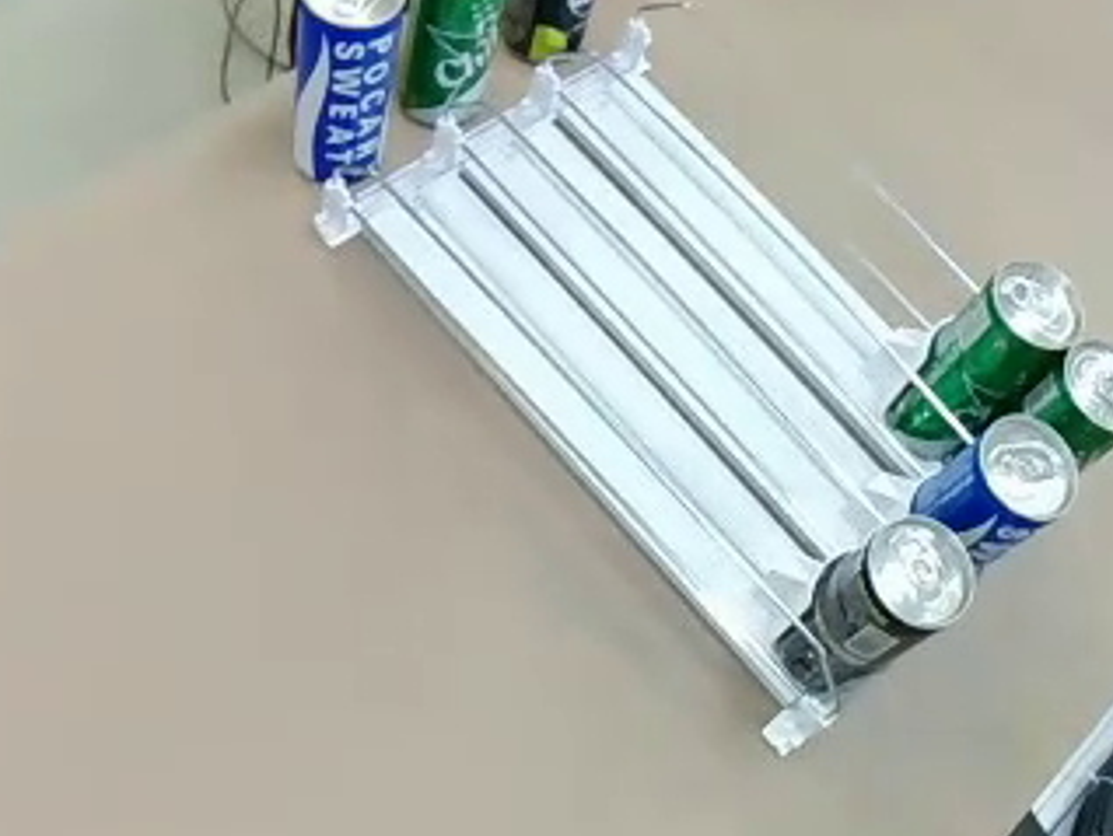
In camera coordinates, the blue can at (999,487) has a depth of 545 millimeters.
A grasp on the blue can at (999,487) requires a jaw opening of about 65 millimeters.
